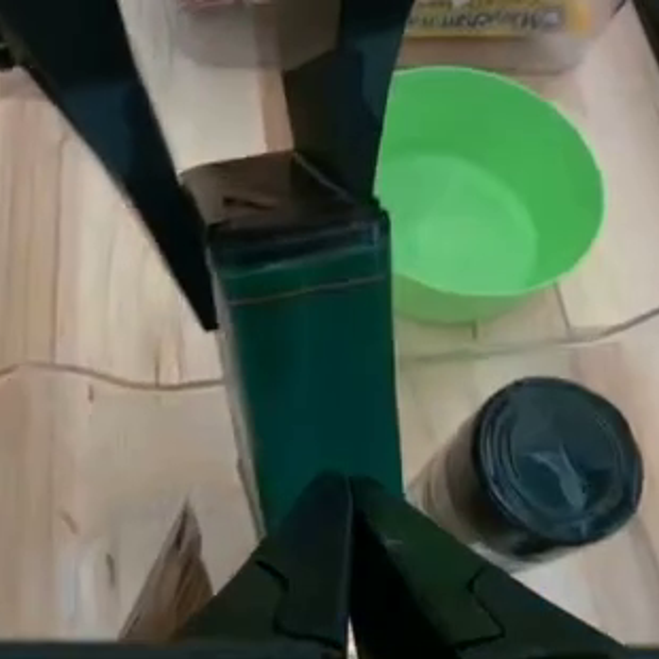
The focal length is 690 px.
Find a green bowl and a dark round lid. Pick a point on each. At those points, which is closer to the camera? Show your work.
Green bowl: pixel (489, 192), depth ≈ 33.4 cm
Dark round lid: pixel (555, 449), depth ≈ 17.4 cm
Compare the depths: 17.4 < 33.4
Closer to the camera: dark round lid
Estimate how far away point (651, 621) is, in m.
0.265
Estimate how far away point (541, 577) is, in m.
0.268
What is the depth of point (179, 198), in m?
0.141
